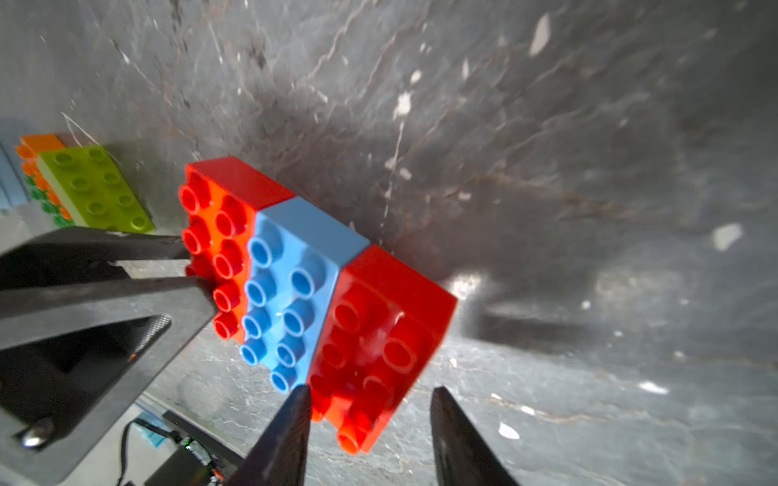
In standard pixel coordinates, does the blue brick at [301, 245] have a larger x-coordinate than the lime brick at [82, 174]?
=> yes
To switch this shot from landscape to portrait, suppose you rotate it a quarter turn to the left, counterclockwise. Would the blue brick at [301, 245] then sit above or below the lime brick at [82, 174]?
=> above
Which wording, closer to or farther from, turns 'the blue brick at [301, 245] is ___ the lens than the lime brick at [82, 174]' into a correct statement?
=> closer to
